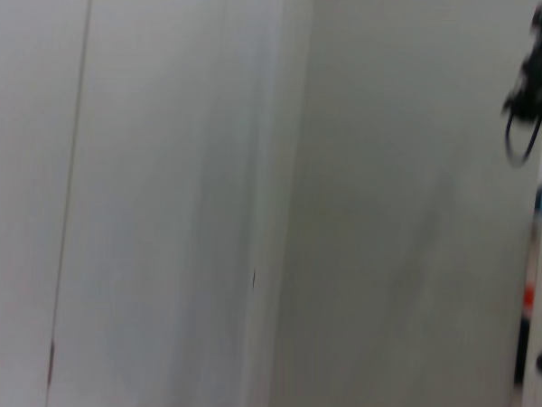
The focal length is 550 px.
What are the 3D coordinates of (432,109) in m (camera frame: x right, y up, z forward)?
(0.463, 0.269, 1.602)

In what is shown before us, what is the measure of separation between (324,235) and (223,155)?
0.739 m

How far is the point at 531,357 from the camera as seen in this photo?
1.572 meters

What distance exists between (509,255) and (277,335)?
702 mm

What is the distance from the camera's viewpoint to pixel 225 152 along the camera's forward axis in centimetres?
96.9

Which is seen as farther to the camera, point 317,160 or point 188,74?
point 317,160

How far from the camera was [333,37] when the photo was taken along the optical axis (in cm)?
163.8

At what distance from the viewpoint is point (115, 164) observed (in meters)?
0.609

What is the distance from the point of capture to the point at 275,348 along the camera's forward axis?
1.657 meters

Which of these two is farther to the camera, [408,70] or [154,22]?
[408,70]

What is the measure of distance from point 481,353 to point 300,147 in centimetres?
78.4

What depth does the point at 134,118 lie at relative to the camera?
63.9 centimetres

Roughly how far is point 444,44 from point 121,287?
1287 millimetres

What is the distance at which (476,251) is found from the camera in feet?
5.205

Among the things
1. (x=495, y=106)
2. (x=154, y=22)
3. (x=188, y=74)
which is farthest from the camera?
(x=495, y=106)

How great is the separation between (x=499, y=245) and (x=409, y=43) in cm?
63.2

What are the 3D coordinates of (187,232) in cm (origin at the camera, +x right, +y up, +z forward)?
(-12.9, -4.5, 84.3)

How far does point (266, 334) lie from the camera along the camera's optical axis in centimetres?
151.5

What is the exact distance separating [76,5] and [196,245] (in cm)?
45.3

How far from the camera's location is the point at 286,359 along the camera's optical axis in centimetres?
165.5

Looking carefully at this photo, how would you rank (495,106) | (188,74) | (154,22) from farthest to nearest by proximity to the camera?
1. (495,106)
2. (188,74)
3. (154,22)

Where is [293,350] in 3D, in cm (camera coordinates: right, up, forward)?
(6.6, -44.2, 165.2)
